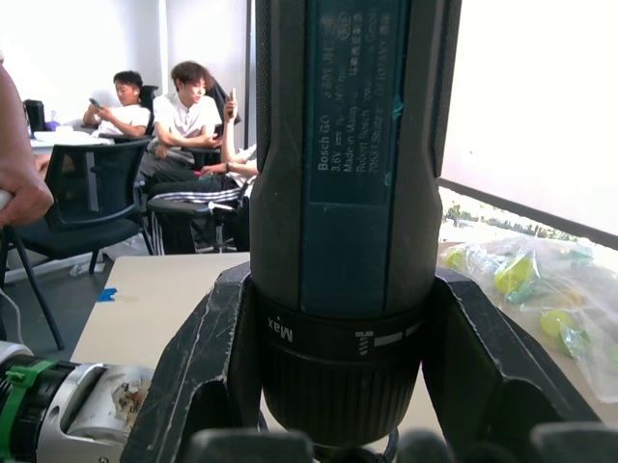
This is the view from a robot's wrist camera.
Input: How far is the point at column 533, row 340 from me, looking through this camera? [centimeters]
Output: Approximately 6.2 centimeters.
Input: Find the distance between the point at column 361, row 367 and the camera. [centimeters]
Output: Approximately 7.2 centimeters.
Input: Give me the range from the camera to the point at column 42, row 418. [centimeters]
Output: Approximately 19.3 centimeters.
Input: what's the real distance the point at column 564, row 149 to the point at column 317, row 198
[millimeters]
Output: Approximately 1052 millimeters.
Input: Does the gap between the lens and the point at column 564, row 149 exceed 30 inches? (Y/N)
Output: Y.
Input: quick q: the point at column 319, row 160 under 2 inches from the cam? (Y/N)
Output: N.
